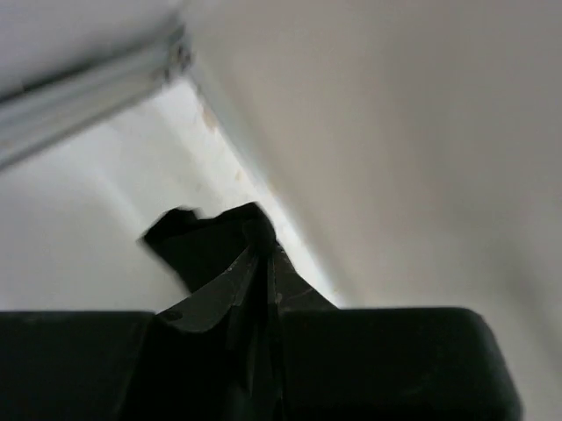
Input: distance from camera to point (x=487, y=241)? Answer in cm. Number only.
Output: 39.8
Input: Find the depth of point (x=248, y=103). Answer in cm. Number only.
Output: 45.1
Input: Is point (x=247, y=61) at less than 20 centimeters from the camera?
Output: No.
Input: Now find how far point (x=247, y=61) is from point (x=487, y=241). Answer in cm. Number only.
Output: 35.6
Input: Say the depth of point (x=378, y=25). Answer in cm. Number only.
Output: 31.7
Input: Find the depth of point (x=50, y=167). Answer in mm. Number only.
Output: 318
